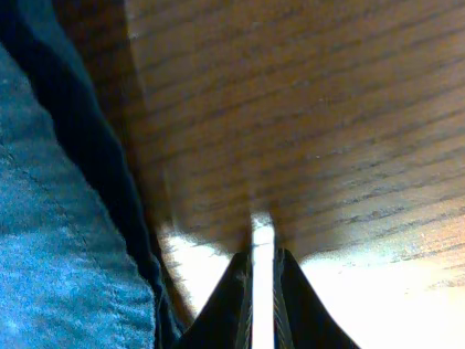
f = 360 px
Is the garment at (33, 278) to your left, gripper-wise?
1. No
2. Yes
2. Yes
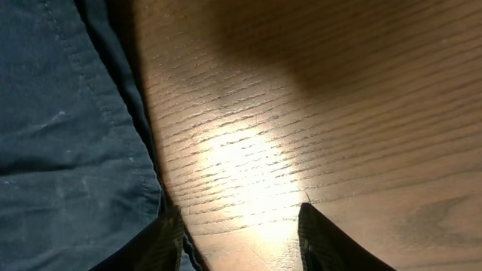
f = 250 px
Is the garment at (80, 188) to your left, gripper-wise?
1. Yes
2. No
1. Yes
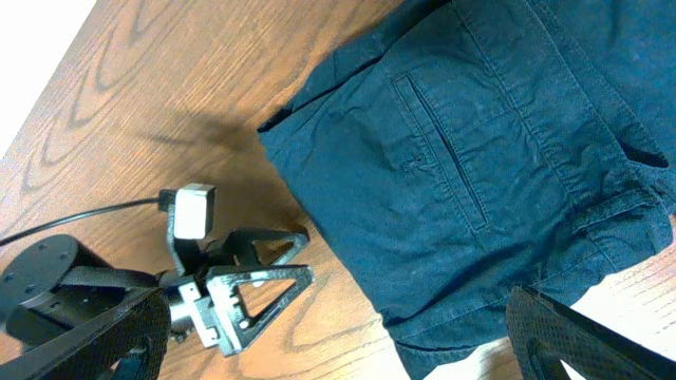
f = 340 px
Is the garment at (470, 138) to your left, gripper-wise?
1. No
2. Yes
1. No
